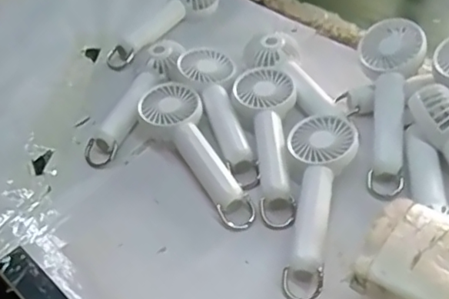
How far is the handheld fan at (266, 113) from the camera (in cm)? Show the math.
Edges: (268, 65), (267, 227)
Actual span ≈ 14.1 cm
Apparent span = √((268 − 267)² + (227 − 65)²) = 162 px
Focal length ≈ 570 px
Depth = focal length × actual span / apparent span = 570 × 14.1 / 162 = 49.6 cm
